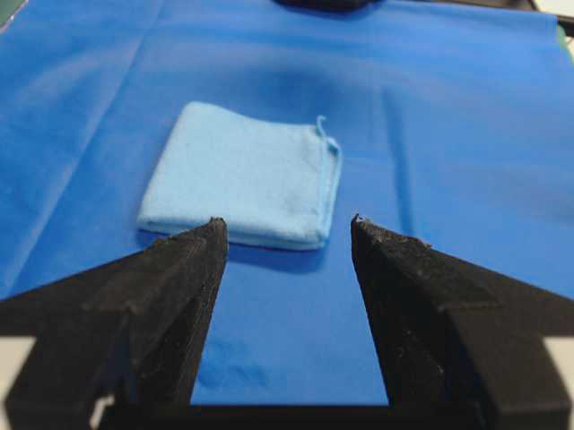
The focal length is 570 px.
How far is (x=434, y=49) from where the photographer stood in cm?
70.2

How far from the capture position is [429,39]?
2.356ft

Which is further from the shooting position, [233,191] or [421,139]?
[421,139]

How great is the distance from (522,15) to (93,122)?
58.6 cm

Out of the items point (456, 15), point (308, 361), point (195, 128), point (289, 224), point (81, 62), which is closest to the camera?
point (308, 361)

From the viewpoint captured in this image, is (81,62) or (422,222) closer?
(422,222)

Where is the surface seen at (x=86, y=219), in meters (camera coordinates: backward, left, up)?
(-0.454, 0.152, -0.007)

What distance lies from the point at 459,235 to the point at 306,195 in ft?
0.44

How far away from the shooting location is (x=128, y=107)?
1.847ft

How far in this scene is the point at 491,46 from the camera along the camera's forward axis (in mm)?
722

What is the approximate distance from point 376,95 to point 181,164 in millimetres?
248

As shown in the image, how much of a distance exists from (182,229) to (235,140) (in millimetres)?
110

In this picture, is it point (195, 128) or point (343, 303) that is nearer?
point (343, 303)

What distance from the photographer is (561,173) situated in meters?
0.55

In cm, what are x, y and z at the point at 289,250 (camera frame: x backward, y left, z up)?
(-45.0, -1.0, -3.1)

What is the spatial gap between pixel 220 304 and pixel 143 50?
358 millimetres

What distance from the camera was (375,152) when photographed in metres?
0.55

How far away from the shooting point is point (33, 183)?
0.48m

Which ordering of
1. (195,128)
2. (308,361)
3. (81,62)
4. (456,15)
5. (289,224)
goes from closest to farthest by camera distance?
(308,361)
(289,224)
(195,128)
(81,62)
(456,15)

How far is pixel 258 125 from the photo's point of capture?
0.53 meters

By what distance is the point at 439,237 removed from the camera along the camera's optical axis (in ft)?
1.55

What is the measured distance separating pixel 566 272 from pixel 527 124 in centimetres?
20.6

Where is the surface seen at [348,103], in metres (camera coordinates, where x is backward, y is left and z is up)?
(-0.602, -0.076, 0.114)
